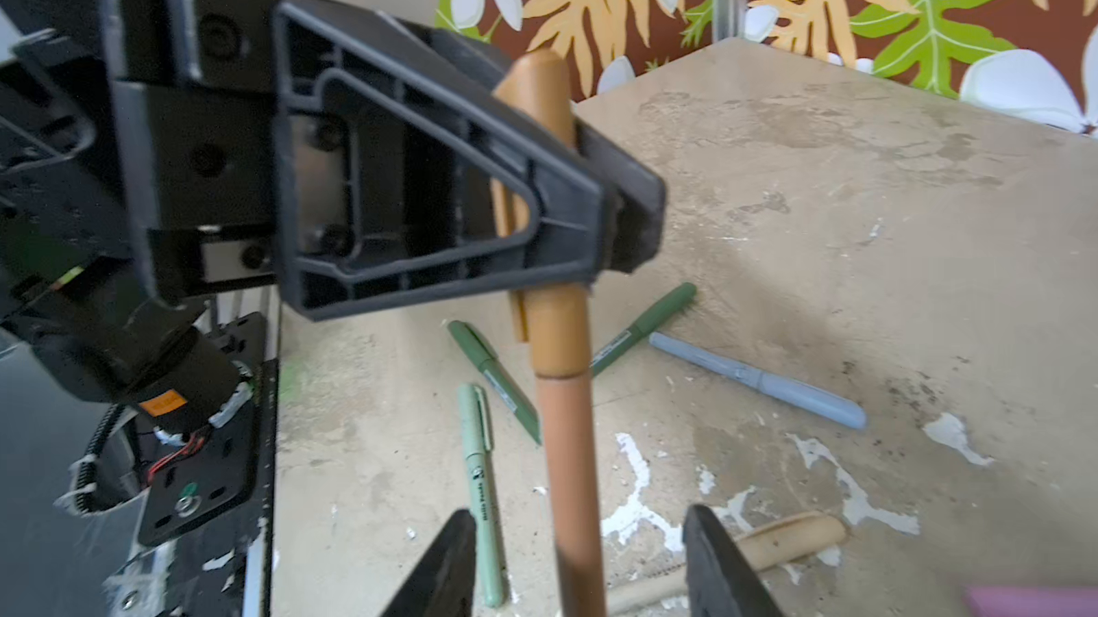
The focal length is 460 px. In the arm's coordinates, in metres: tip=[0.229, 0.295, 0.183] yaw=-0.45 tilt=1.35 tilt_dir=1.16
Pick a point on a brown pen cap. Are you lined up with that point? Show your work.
Brown pen cap: at (549, 318)
Going straight down, the gripper lands at: (570, 534)
Offset right in the image ≈ 0.003 m
Offset up in the image ≈ 0.022 m
Image right, in the arm's axes = (cos(yaw), sin(yaw)) = (cos(-0.45), sin(-0.45)) = (0.900, -0.435)
Image up, in the arm's axes = (-sin(yaw), cos(yaw)) = (0.435, 0.900)
Move = offset right * image right + offset up * image up = 0.003 * (0.900, -0.435) + 0.022 * (0.435, 0.900) = (0.012, 0.018) m
Target = tip + move = (0.229, 0.295) + (0.012, 0.018) = (0.241, 0.313) m
Length of the move = sqrt(0.012^2 + 0.018^2) = 0.022 m
Lined up (within 0.02 m)? 0.022 >= 0.02, so no
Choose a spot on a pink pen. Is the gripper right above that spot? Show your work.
Pink pen: at (1094, 611)
Going straight down, the gripper lands at: (570, 534)
Offset right in the image ≈ 0.186 m
Offset up in the image ≈ 0.019 m (measured in the arm's xy plane; from this camera angle, the point appears below the landing spot)
Image right, in the arm's axes = (cos(yaw), sin(yaw)) = (cos(-0.45), sin(-0.45)) = (0.900, -0.435)
Image up, in the arm's axes = (-sin(yaw), cos(yaw)) = (0.435, 0.900)
Move = offset right * image right + offset up * image up = 0.186 * (0.900, -0.435) + 0.019 * (0.435, 0.900) = (0.176, -0.064) m
Target = tip + move = (0.229, 0.295) + (0.176, -0.064) = (0.405, 0.231) m
Length of the move = sqrt(0.176^2 + (-0.064)^2) = 0.187 m
Lined up (within 0.02 m)? 0.187 >= 0.02, so no
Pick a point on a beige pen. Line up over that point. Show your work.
Beige pen: at (772, 539)
Going straight down, the gripper lands at: (570, 534)
Offset right in the image ≈ 0.071 m
Offset up in the image ≈ 0.056 m
Image right, in the arm's axes = (cos(yaw), sin(yaw)) = (cos(-0.45), sin(-0.45)) = (0.900, -0.435)
Image up, in the arm's axes = (-sin(yaw), cos(yaw)) = (0.435, 0.900)
Move = offset right * image right + offset up * image up = 0.071 * (0.900, -0.435) + 0.056 * (0.435, 0.900) = (0.088, 0.020) m
Target = tip + move = (0.229, 0.295) + (0.088, 0.020) = (0.317, 0.315) m
Length of the move = sqrt(0.088^2 + 0.020^2) = 0.090 m
Lined up to begin with (within 0.02 m)? 0.090 >= 0.02, so no
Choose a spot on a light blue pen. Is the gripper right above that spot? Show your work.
Light blue pen: at (759, 379)
Going straight down, the gripper lands at: (570, 534)
Offset right in the image ≈ 0.091 m
Offset up in the image ≈ 0.142 m
Image right, in the arm's axes = (cos(yaw), sin(yaw)) = (cos(-0.45), sin(-0.45)) = (0.900, -0.435)
Image up, in the arm's axes = (-sin(yaw), cos(yaw)) = (0.435, 0.900)
Move = offset right * image right + offset up * image up = 0.091 * (0.900, -0.435) + 0.142 * (0.435, 0.900) = (0.144, 0.088) m
Target = tip + move = (0.229, 0.295) + (0.144, 0.088) = (0.373, 0.383) m
Length of the move = sqrt(0.144^2 + 0.088^2) = 0.169 m
Lined up (within 0.02 m)? 0.169 >= 0.02, so no
